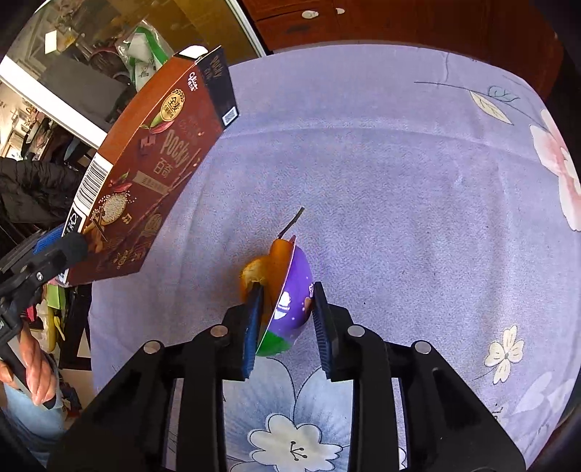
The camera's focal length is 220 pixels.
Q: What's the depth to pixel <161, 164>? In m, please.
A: 0.146 meters.
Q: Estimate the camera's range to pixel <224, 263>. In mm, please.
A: 157 millimeters.
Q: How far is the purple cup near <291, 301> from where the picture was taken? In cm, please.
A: 9.4 centimeters.
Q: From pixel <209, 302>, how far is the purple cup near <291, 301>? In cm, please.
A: 8.4 centimeters.
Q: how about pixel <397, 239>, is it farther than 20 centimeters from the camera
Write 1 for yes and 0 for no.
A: 0
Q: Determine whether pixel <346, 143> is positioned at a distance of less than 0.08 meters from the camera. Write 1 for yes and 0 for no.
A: 0
